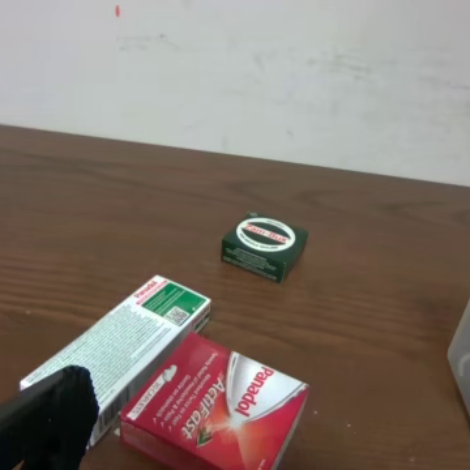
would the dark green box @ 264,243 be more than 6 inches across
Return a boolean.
false

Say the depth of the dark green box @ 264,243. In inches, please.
15.3

